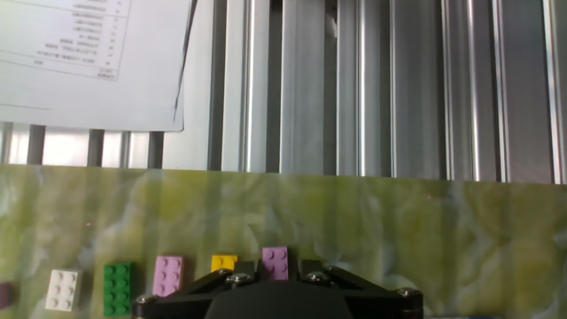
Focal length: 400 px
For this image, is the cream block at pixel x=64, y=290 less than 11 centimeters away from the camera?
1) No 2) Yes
1)
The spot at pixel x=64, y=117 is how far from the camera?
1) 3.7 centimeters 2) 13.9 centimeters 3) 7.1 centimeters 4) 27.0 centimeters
4)
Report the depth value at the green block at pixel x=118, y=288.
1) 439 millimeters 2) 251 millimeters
2)
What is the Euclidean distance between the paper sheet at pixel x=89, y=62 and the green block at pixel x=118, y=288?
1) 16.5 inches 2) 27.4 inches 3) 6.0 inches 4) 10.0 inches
3)
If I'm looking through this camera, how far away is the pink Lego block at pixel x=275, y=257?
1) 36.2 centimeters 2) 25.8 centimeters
2)
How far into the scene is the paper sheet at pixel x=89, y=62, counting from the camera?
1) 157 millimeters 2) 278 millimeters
2)
